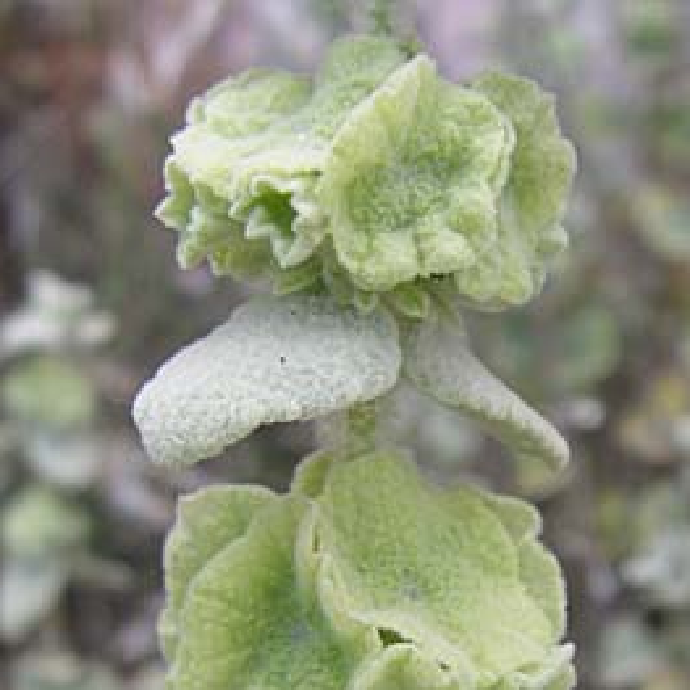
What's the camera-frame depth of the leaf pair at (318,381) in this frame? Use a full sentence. The leaf pair at (318,381) lies at roughly 0.20m from the camera.
